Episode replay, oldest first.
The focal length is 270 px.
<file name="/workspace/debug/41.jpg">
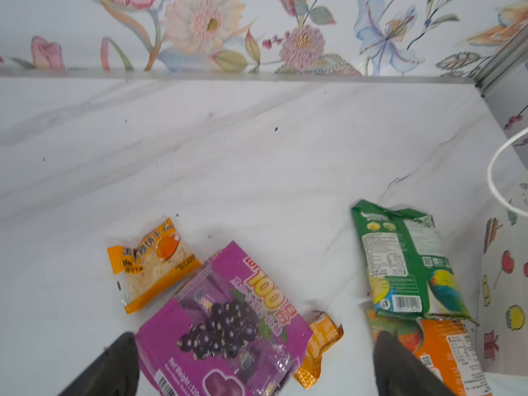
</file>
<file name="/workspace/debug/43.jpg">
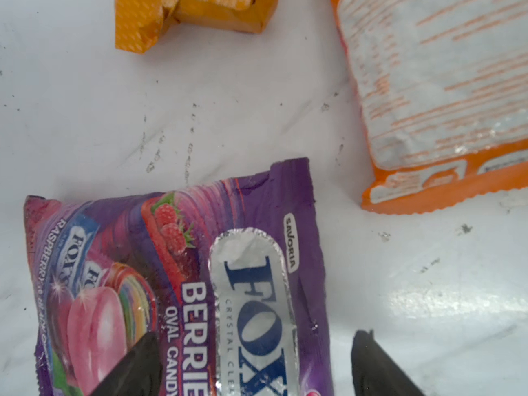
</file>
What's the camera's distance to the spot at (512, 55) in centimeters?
7.7 cm
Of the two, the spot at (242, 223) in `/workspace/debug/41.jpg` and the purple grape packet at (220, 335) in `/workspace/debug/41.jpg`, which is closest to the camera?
the purple grape packet at (220, 335) in `/workspace/debug/41.jpg`
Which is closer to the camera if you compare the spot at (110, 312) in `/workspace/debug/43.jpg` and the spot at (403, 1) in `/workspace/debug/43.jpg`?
the spot at (403, 1) in `/workspace/debug/43.jpg`
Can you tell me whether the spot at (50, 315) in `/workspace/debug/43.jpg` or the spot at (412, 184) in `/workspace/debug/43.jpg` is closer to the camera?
the spot at (412, 184) in `/workspace/debug/43.jpg`
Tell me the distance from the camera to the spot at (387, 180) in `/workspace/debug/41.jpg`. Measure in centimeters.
47.5 cm
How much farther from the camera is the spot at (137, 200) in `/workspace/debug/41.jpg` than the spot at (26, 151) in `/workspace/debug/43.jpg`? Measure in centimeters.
21.8 cm
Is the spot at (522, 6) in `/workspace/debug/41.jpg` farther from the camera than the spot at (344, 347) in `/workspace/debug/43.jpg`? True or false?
true
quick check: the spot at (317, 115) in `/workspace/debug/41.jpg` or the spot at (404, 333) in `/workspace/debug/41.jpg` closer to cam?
the spot at (404, 333) in `/workspace/debug/41.jpg`
